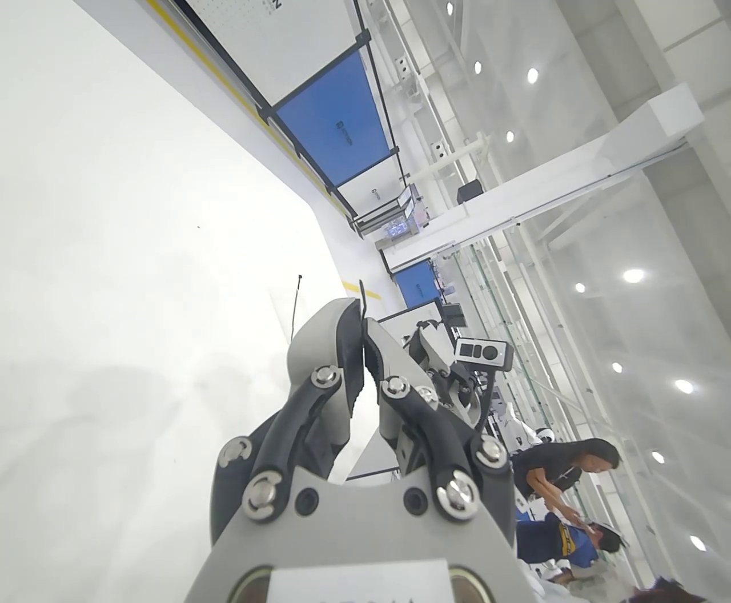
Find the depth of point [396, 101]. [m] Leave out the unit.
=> 4.67
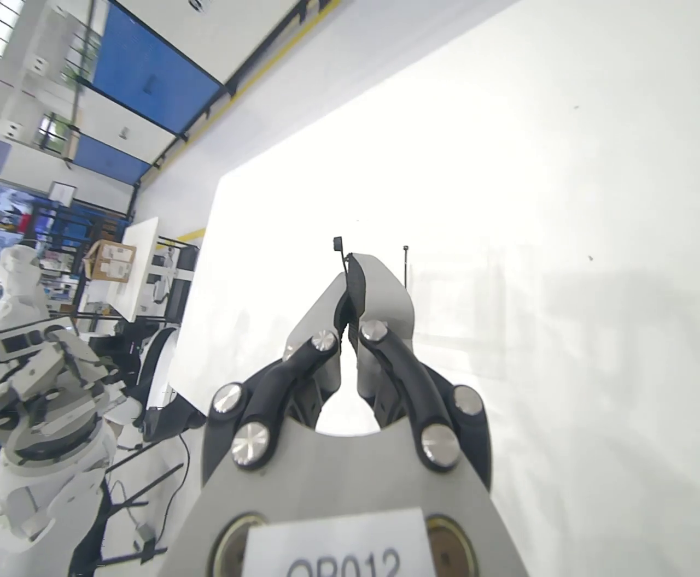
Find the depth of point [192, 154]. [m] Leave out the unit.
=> 2.90
